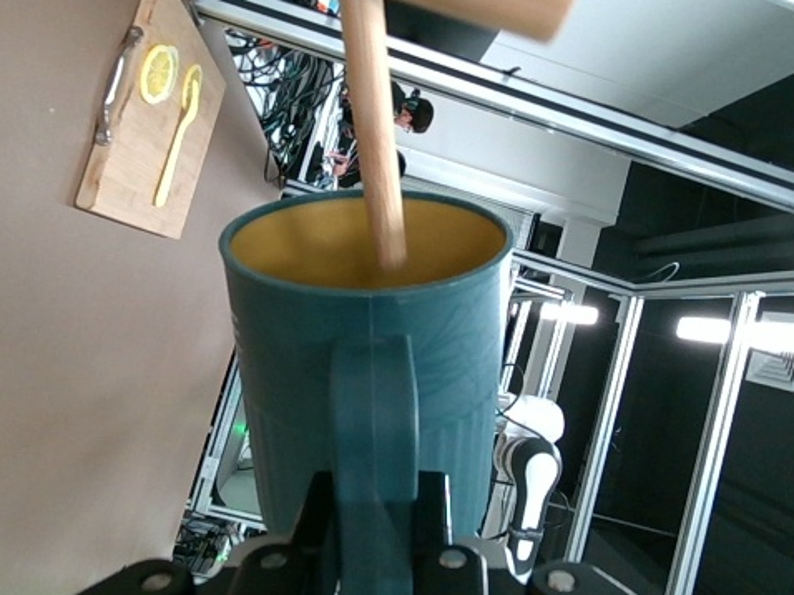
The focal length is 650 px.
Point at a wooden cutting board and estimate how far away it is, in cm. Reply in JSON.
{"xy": [123, 170], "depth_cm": 64.3}
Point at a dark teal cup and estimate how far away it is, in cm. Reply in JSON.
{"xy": [367, 364], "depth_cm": 13.4}
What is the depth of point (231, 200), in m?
1.258
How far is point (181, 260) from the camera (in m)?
1.026
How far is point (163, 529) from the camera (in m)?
1.538
